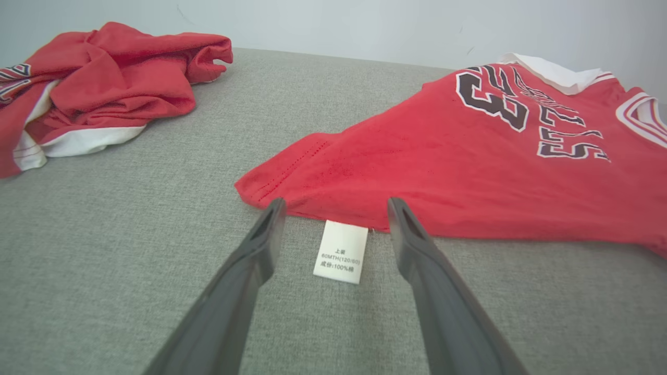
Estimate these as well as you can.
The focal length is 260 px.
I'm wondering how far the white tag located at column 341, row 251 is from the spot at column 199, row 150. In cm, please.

13.8 cm

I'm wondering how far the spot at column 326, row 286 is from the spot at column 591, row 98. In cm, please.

41.8 cm

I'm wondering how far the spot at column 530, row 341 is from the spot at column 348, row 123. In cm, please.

19.8 cm

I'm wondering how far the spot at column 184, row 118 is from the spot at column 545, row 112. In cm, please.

35.9 cm

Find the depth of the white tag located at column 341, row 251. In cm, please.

15.0 cm

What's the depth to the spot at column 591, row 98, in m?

0.309 m

